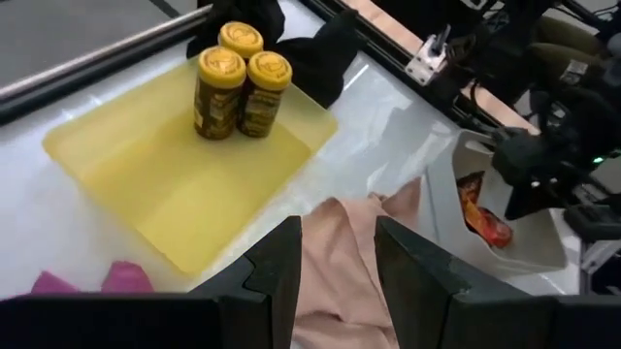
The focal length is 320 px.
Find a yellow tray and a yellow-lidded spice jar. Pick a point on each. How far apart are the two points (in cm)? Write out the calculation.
Yellow tray: pixel (186, 185), depth: about 36.4 cm
Yellow-lidded spice jar: pixel (220, 79), depth: about 31.5 cm
Offset in the image plane: about 12.1 cm
Depth offset = 36.4 - 31.5 = 4.9 cm
Distance = sqrt(offset in the image plane^2 + depth offset^2) = sqrt(12.1^2 + 4.9^2) = 13.1 cm
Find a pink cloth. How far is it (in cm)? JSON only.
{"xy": [343, 321], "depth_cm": 33.0}
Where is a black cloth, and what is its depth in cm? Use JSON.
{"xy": [320, 54], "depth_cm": 46.6}
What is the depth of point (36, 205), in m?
0.304
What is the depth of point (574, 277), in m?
0.514
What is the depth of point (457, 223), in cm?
42.4
